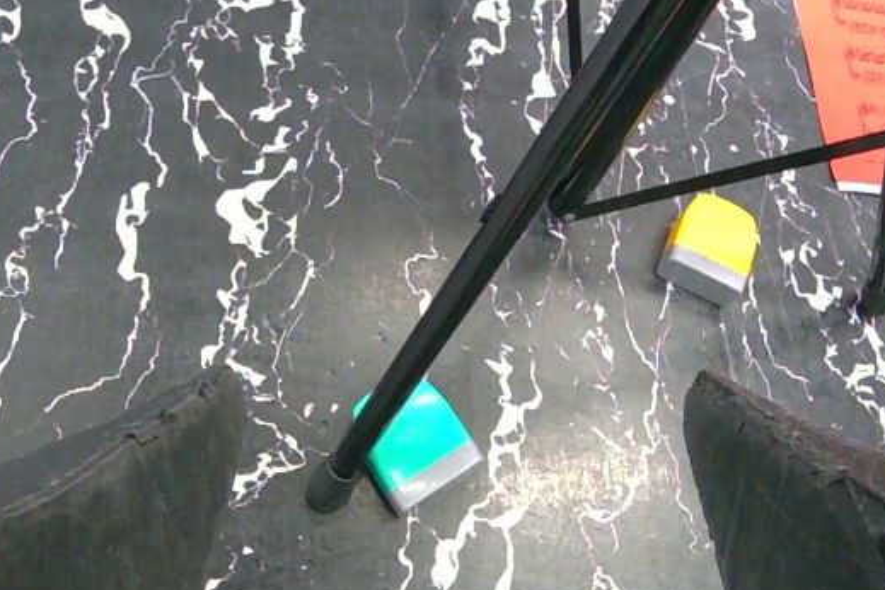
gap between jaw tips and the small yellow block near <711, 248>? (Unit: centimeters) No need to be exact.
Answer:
27 centimeters
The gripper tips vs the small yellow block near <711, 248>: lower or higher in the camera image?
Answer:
lower
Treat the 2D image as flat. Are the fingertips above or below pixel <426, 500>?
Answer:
above
